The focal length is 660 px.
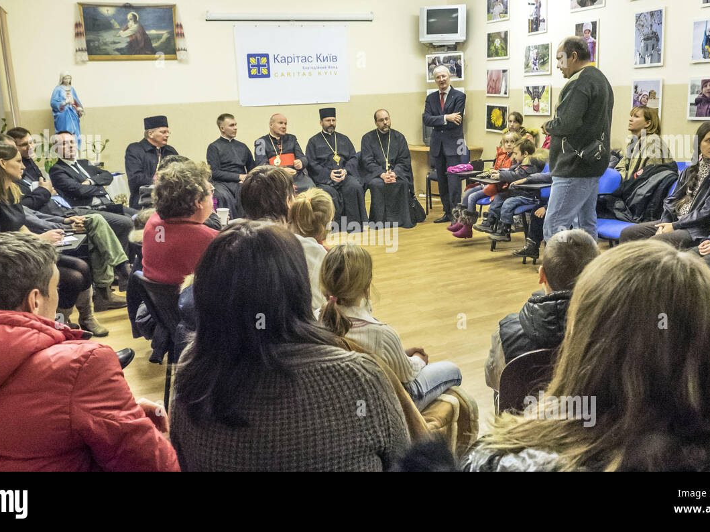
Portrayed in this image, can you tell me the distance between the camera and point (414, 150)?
955 centimetres

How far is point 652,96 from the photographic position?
6.61m

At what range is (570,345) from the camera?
111 cm

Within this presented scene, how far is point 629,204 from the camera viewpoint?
5.45 m

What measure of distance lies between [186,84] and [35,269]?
762 cm

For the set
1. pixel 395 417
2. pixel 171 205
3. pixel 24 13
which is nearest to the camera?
pixel 395 417

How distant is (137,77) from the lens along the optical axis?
8484 mm

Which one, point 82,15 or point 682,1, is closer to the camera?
point 682,1

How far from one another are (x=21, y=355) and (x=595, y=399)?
1080 millimetres

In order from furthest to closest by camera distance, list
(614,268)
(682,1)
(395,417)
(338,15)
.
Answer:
(338,15), (682,1), (395,417), (614,268)

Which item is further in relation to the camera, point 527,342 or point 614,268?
point 527,342

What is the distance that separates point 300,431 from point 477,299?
3.58 metres

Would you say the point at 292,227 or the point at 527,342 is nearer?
the point at 527,342

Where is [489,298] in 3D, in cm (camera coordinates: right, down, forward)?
(97, 24, 474)

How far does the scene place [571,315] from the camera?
114cm

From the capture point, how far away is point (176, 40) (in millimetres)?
8580

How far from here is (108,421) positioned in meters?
1.34

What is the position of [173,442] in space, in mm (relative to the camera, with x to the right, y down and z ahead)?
(-401, 391, 1457)

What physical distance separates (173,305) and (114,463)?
5.13ft

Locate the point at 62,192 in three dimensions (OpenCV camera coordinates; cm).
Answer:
(-247, -62, 557)

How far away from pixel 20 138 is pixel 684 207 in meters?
5.07

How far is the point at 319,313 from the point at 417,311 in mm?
2263

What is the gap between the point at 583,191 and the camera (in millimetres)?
4433
